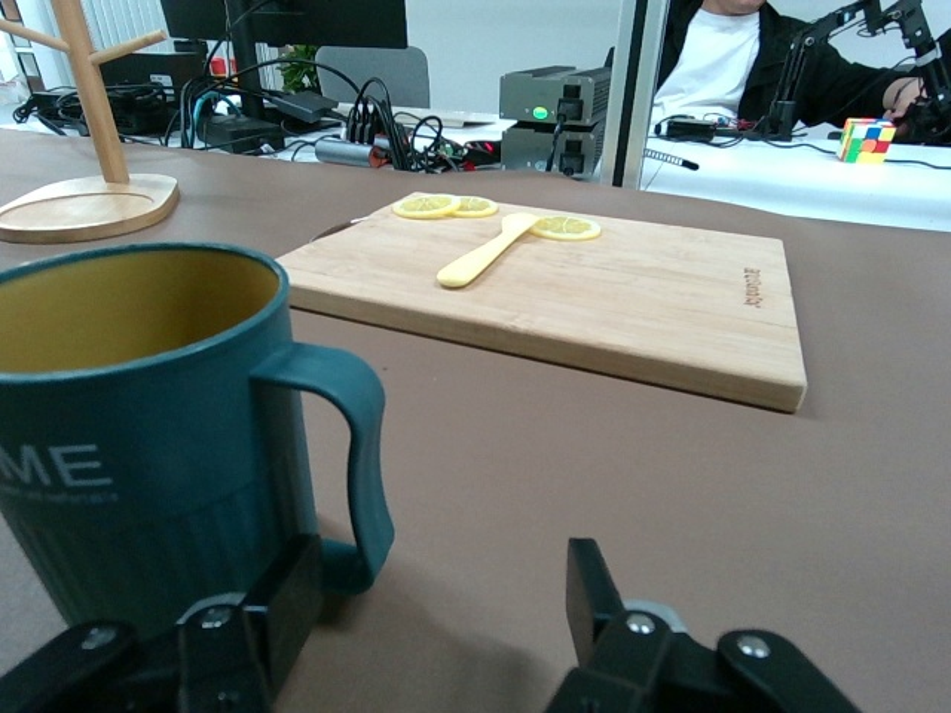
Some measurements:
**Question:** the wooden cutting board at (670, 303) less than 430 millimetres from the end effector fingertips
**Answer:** Yes.

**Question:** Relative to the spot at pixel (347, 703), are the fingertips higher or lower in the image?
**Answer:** The fingertips are higher in the image.

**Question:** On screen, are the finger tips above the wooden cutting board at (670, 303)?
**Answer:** No.

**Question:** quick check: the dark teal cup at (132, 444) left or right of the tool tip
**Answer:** Left, no doubt.

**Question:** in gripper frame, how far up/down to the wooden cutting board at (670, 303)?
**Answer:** It's 81 millimetres up.

